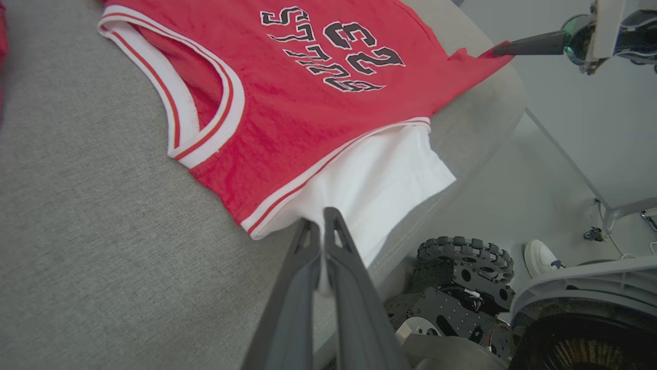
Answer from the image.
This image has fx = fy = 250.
### Now find how far the surface at column 102, row 242 is from the surface at column 83, row 90. Use meters.
about 0.121 metres

### Please identify which of the surface at column 281, row 133 and the surface at column 314, row 70 is nearest the camera.
the surface at column 281, row 133

### How far back from the lens is the surface at column 53, row 176, in meters?
about 0.153 metres

### Looking at this photo, what's the depth of the surface at column 57, row 89, in meters?
about 0.173 metres

### How far is the surface at column 314, row 70 located from the surface at column 281, row 133, in meters?
about 0.101 metres

### Depth of the surface at column 102, row 242 from the viewer, in meters?
about 0.153 metres

### What depth would a depth sensor at the camera report for the surface at column 59, row 28, in meters?
about 0.194 metres

